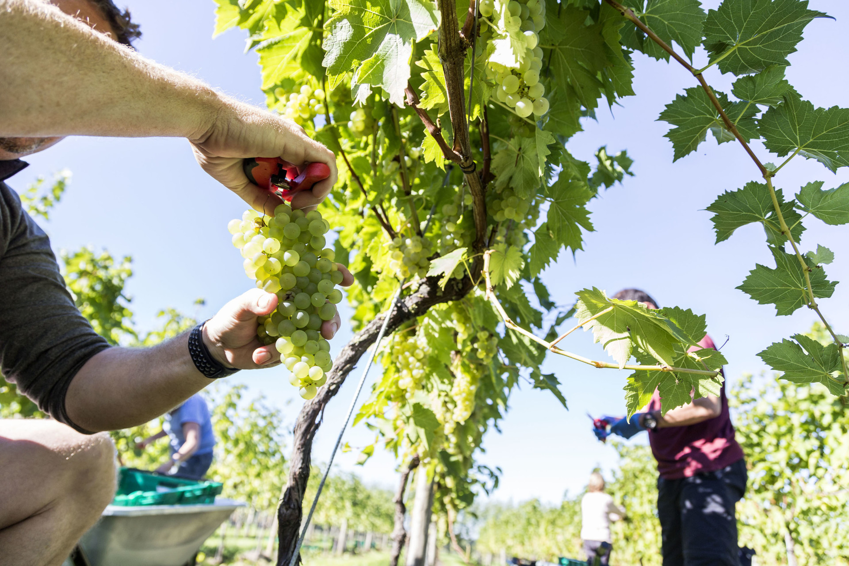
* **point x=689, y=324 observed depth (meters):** 0.512
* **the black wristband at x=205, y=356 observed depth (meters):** 0.640
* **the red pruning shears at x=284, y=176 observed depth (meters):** 0.588
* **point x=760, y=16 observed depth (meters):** 0.537
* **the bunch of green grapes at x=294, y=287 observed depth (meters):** 0.552
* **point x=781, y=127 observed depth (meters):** 0.558
